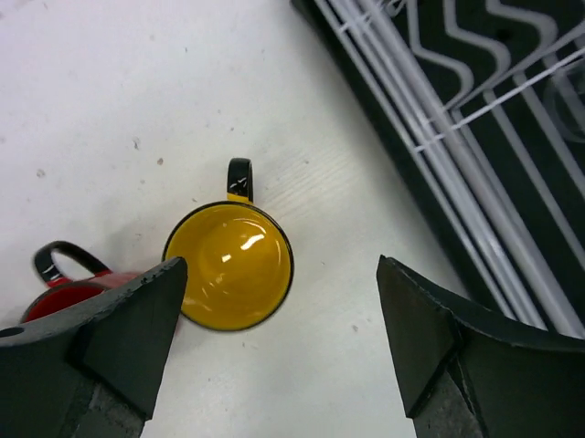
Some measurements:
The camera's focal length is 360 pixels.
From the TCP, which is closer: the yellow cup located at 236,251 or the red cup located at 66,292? the yellow cup
